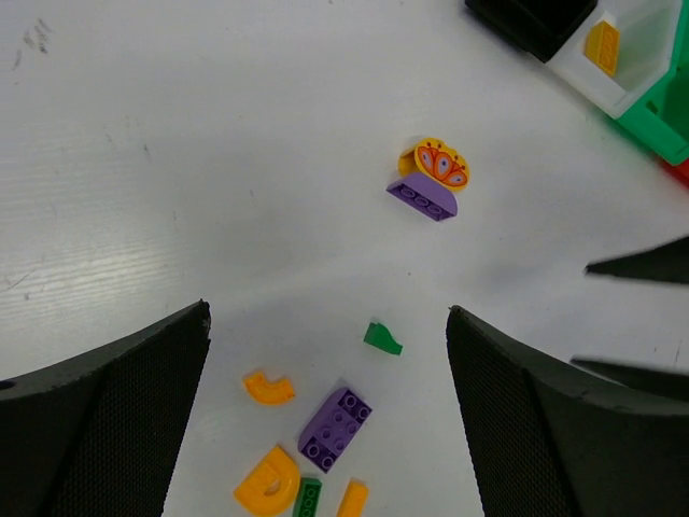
With fingertips that can travel 40 cm in a straight line, would the gripper fail to reach the purple brick near column 422, row 193? -> No
Image-frame direction for moving the small green brick near column 309, row 489 into line with the gripper: left or right? -> Right
Moving the purple brick near column 422, row 193 toward the small green brick near column 309, row 489: up or down, as seen in the picture? -> Down
